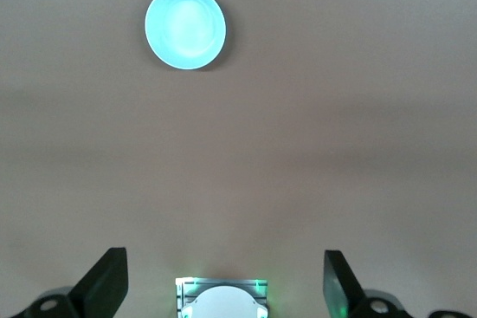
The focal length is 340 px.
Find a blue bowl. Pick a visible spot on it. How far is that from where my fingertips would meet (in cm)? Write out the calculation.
Where the fingertips would meet: pixel (228, 257), depth ≈ 16.4 cm
Blue bowl: pixel (183, 21), depth ≈ 53.2 cm
Forward = object depth - fingertip depth = 53.2 - 16.4 = 36.8 cm
Right of the fingertips ≈ -9.5 cm
Down from the fingertips ≈ -24.2 cm
Straight-line distance = sqrt(forward^2 + right^2 + down^2) = sqrt(36.8^2 + (-9.5)^2 + (-24.2)^2) = 45.1 cm
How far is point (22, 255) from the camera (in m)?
0.68
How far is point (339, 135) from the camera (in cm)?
60.6
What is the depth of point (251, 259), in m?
0.69
